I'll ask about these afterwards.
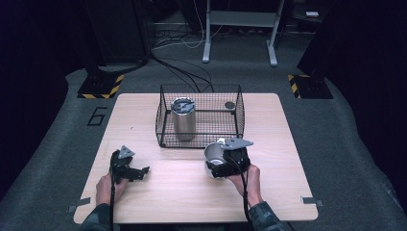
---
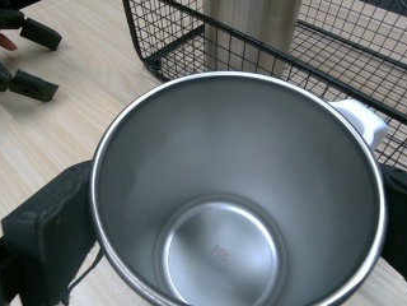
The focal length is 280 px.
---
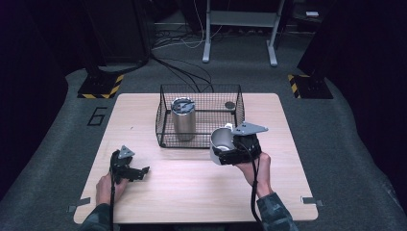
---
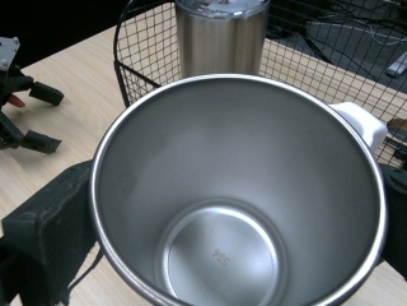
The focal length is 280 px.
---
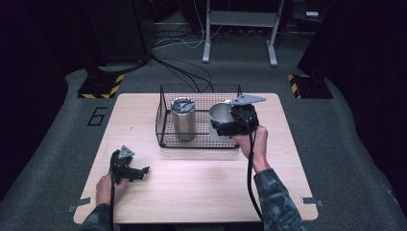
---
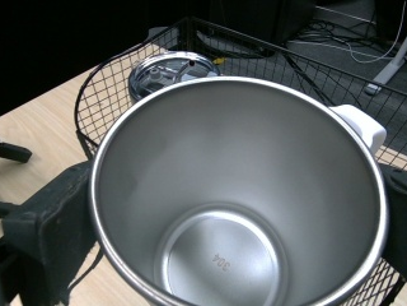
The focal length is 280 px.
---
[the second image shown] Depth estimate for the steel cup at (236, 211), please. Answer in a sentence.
Measured from the camera, the steel cup at (236, 211) is 12.0 cm away.
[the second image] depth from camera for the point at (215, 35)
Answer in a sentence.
Measured from the camera, the point at (215, 35) is 25.2 cm away.
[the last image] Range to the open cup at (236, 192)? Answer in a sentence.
The distance from the camera to the open cup at (236, 192) is 11.8 cm.
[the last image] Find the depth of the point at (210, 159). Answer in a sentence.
The point at (210, 159) appears at a camera distance of 11.2 cm.
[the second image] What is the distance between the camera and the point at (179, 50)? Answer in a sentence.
The picture puts the point at (179, 50) at a depth of 34.6 cm.
